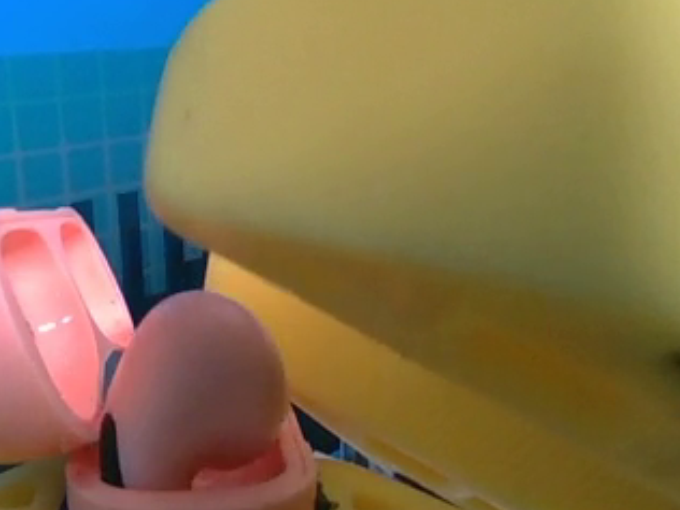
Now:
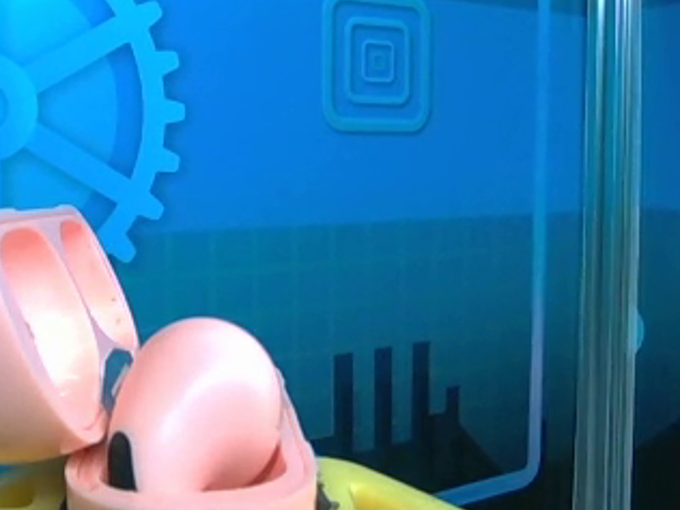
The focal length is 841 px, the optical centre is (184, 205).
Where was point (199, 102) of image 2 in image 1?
out of view
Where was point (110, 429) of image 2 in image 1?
on the gripper
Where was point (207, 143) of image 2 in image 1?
out of view
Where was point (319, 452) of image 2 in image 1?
hidden
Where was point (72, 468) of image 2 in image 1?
on the gripper
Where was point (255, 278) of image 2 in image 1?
out of view
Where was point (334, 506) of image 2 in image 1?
on the gripper
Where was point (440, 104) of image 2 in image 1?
out of view
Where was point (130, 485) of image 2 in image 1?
on the gripper
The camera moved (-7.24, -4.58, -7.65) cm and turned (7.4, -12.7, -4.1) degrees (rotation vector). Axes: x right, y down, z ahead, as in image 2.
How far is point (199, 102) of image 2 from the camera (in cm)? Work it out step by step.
In image 1: out of view, so can't triangulate
Depth: about 61.3 cm
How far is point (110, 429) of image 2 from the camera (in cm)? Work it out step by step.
In image 1: it moves with the camera, so can't triangulate
Depth: about 7.1 cm
